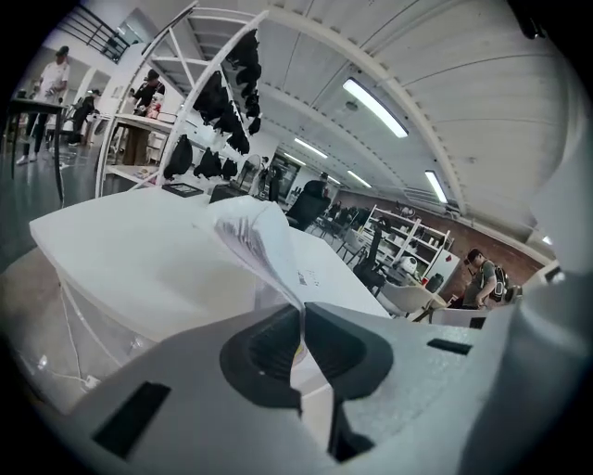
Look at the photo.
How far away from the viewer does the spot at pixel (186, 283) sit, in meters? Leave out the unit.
0.16

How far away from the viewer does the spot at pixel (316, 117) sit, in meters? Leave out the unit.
2.56

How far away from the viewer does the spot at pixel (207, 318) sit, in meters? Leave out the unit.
0.13

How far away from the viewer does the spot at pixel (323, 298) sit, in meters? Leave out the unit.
0.26

